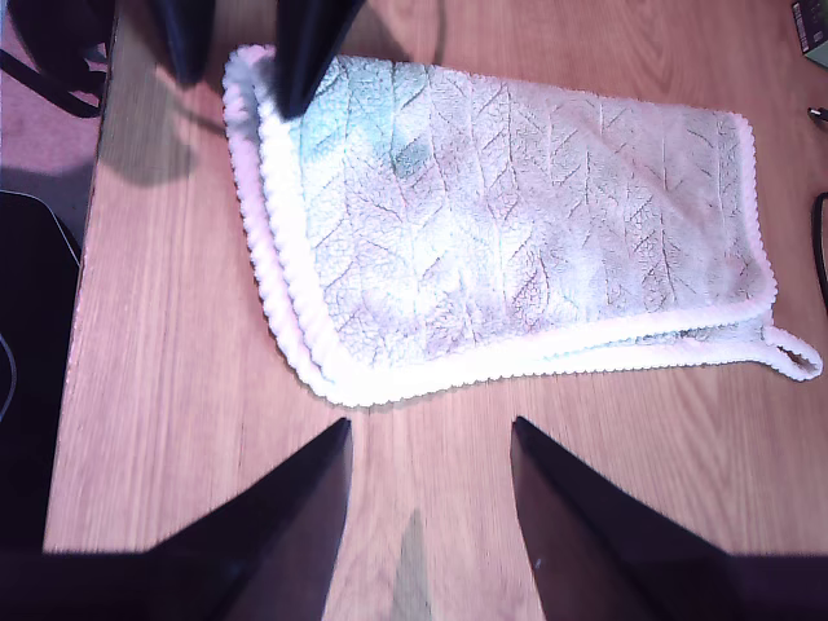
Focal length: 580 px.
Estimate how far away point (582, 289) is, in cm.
25.6
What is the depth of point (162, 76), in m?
0.205
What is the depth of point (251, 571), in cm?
7.5
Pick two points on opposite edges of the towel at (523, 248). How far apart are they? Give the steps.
Actual size: about 13.3 cm
Opposite edges: (513, 82), (531, 373)
Size in the image = sqrt((531 - 513)^2 + (373 - 82)^2) = 292 px
